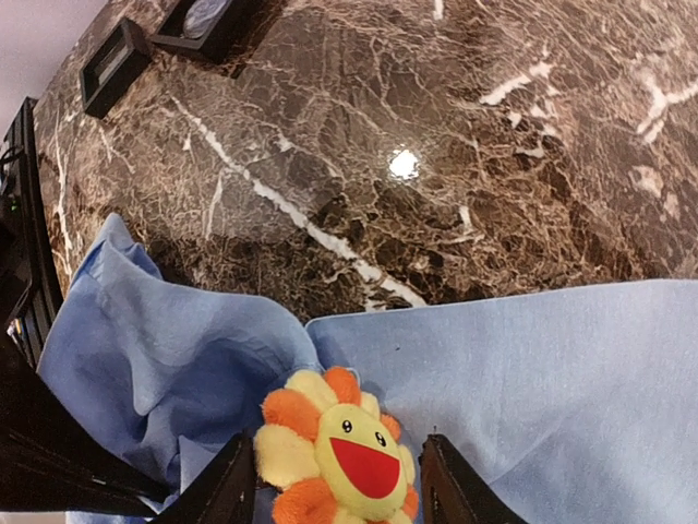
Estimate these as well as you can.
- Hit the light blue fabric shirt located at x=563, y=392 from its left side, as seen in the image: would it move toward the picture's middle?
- No.
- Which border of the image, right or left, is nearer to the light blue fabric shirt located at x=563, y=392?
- Right.
